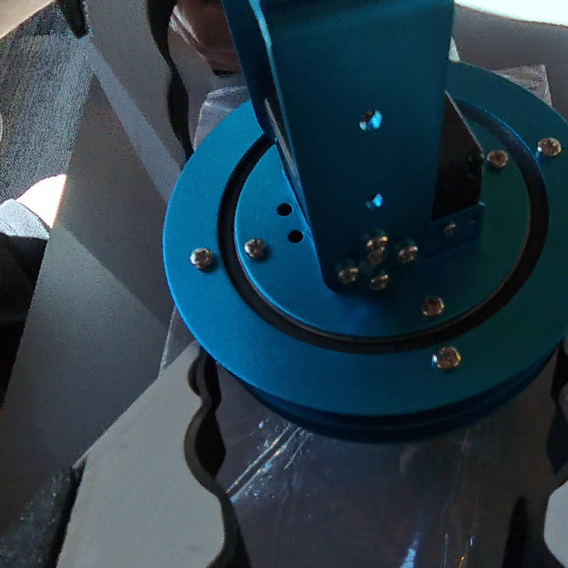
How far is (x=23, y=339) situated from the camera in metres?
0.242

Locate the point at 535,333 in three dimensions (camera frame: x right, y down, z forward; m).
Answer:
(0.058, 0.011, 0.100)

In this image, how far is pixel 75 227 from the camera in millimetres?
272

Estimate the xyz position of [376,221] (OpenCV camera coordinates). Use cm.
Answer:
(2.0, -1.2, 10.2)

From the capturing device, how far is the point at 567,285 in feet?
0.344

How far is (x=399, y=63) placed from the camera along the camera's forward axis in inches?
3.02

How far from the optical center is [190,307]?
12.9 cm

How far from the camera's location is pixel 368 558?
148 millimetres

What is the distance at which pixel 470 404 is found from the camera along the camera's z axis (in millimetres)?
104

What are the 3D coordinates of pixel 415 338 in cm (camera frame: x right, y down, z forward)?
(3.2, 1.3, 10.9)

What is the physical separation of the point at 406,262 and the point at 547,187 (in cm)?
4.6

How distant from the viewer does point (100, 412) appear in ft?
0.692

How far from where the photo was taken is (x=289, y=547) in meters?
0.159
